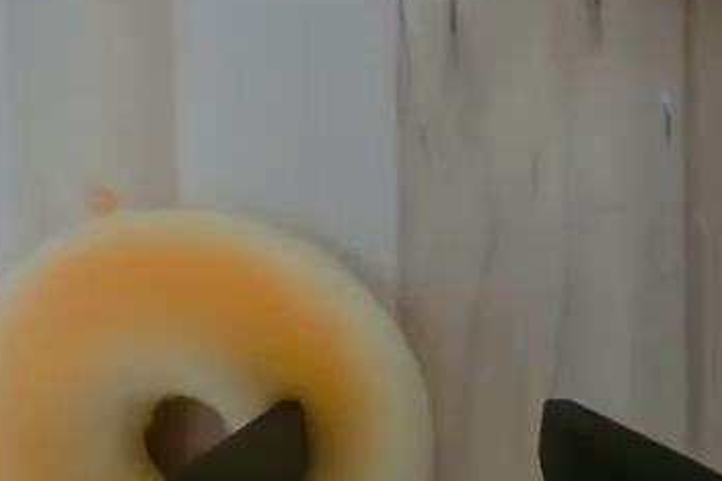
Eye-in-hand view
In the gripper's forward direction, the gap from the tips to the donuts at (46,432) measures 0.012 m.
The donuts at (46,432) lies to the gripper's left.
